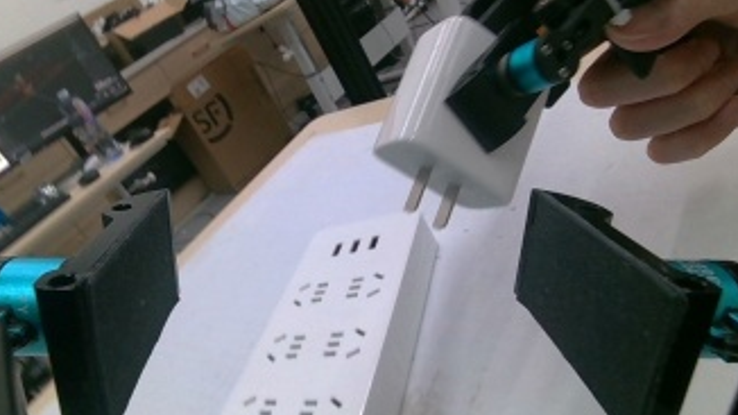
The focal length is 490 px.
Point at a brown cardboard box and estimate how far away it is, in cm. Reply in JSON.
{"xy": [234, 130], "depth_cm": 266.5}
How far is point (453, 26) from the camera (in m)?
0.16
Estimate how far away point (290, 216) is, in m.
0.49
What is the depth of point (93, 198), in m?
1.41
